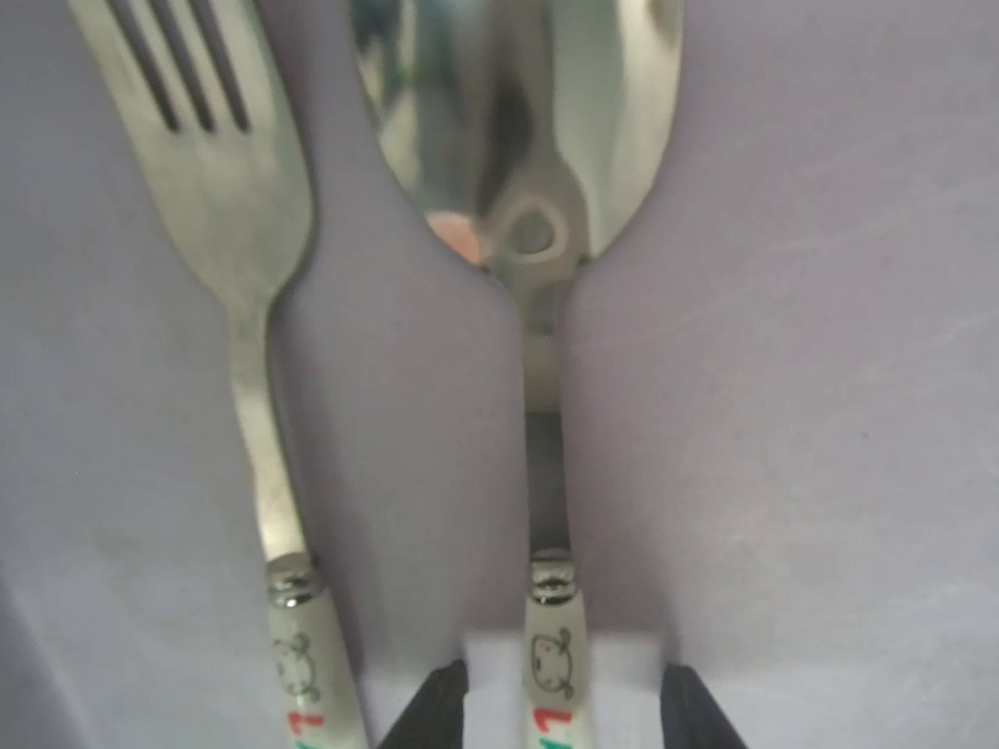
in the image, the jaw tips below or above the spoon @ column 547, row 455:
below
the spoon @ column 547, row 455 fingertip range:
2 in
